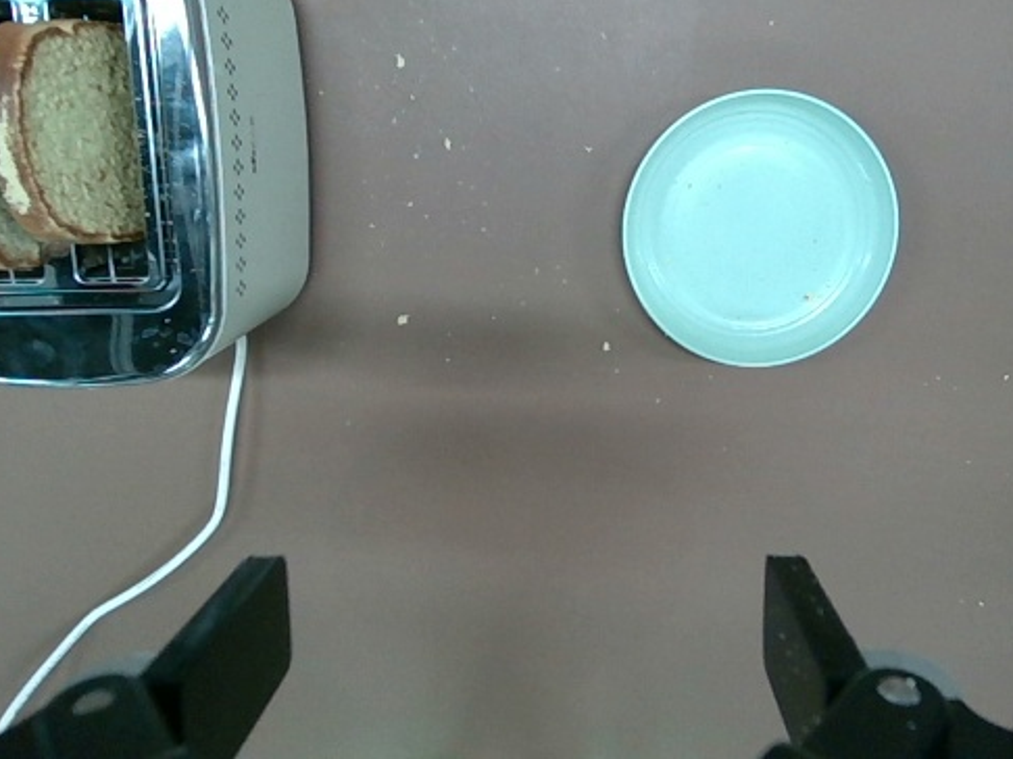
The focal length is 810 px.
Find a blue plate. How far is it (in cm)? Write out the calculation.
Pixel: (761, 207)
Endpoints: (760, 90), (760, 365)
Size in the image = 365 - 90 = 275 px
Real size ≈ 19.8 cm
Depth = focal length · real size / size in the image = 810 · 19.8 / 275 = 58.3 cm
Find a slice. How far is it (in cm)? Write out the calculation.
Pixel: (57, 90)
Endpoints: (53, 22), (68, 239)
Size in the image = √((68 - 53)² + (239 - 22)²) = 218 px
Real size ≈ 9.8 cm
Depth = focal length · real size / size in the image = 810 · 9.8 / 218 = 36.4 cm
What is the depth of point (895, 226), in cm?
57.7
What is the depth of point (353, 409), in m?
0.600
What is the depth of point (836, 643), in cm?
11.6
